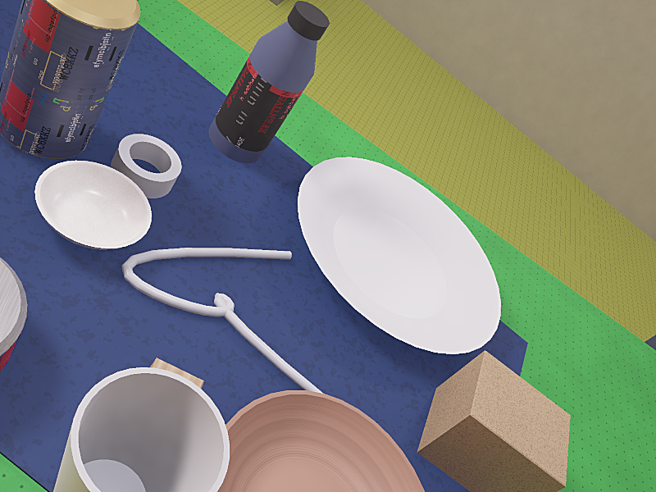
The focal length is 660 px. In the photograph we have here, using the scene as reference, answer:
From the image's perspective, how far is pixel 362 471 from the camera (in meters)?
0.427

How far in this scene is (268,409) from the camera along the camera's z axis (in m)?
0.404

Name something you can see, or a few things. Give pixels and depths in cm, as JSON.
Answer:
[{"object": "bottle", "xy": [269, 85], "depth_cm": 52.2}, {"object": "box", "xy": [496, 431], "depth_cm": 44.0}, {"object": "plate", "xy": [398, 255], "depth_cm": 60.7}]

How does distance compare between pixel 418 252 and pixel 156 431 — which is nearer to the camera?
pixel 156 431

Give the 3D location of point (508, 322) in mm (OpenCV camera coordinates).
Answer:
(175, 74, 643)

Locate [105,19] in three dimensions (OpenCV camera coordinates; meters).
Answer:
(-0.132, -0.135, 0.394)

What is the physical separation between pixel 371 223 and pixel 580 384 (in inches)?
10.07

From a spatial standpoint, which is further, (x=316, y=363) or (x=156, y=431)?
(x=316, y=363)

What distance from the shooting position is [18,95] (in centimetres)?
42.7

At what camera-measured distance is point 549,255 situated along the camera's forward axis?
9.114 ft

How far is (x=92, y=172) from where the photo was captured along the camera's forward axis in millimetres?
460

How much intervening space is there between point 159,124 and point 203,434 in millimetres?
311

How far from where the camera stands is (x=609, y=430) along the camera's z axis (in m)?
0.618

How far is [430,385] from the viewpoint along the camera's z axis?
526 mm

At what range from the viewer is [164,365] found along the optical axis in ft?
1.273

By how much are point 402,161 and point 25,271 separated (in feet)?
7.526

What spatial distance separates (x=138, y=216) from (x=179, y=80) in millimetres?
195

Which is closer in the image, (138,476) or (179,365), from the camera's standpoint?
(138,476)
